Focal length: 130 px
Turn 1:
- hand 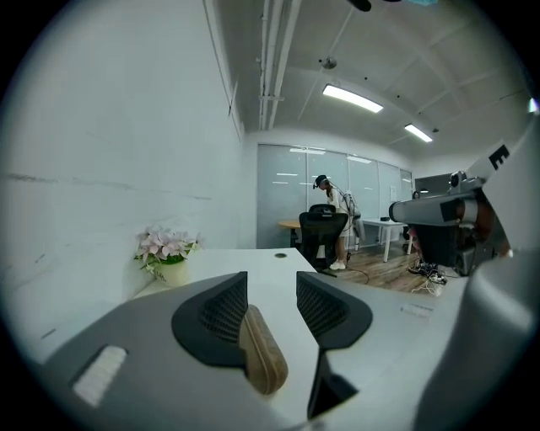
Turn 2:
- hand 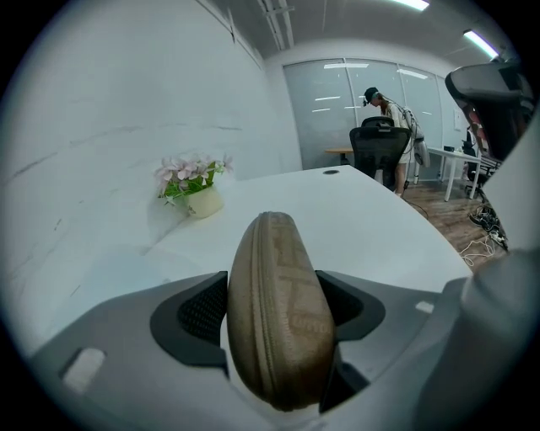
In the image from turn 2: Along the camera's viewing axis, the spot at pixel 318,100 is 5 ft out.
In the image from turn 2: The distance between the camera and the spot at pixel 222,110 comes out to 2 ft.
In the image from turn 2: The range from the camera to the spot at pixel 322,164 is 7 ft.
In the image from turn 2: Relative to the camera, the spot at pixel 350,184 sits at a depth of 1 ft.
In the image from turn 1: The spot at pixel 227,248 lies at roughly 4 ft from the camera.
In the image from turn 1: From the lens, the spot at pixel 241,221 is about 8 ft away.
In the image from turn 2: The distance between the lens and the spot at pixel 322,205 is 1 ft.
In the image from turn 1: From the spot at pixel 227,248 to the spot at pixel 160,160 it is 4 ft.
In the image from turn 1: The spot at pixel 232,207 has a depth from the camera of 5 ft.
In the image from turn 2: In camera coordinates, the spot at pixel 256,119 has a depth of 3 ft.
